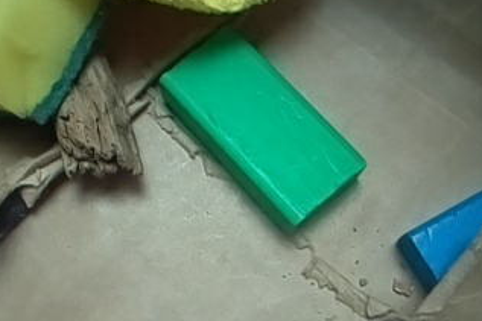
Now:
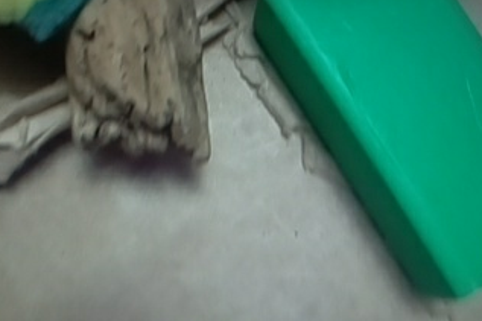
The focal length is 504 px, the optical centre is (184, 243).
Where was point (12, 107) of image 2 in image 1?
[31, 163]
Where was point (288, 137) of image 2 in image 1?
[194, 158]
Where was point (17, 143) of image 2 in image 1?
[36, 183]
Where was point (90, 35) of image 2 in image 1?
[67, 118]
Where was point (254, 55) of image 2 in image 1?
[167, 115]
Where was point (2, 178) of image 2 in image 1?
[29, 205]
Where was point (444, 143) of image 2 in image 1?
[271, 142]
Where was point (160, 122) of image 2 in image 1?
[109, 155]
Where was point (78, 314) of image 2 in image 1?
[83, 280]
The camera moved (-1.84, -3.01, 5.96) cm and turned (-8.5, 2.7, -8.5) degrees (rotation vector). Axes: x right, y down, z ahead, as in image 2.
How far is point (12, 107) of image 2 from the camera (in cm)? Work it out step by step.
In image 1: (31, 163)
Lens distortion: small
Without the rotation = (31, 163) rotated by (8.5, -2.7, 8.5) degrees = (18, 57)
Disparity in y = 57 - 107 = -50 px
Pixels from centre = 57 - 243 = -186 px
Depth = (focal length * move down - pixels from centre * move ahead) / disparity = (504 * (-3.01) - (-186) * 5.96) / (-50) = (-1517.04 - (-1108.56)) / (-50) = -408.48 / (-50) = 8.2 cm
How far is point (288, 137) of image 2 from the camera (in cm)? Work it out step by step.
In image 1: (194, 158)
Lens distortion: small
Without the rotation = (194, 158) rotated by (8.5, -2.7, 8.5) degrees = (189, 80)
Disparity in x = 189 - 288 = -99 px
Pixels from centre = 189 - 184 = 5 px
Depth = (focal length * move right - pixels from centre * move ahead) / disparity = (504 * (-1.84) - 5 * 5.96) / (-99) = (-927.36 - 29.8) / (-99) = -957.16 / (-99) = 9.7 cm
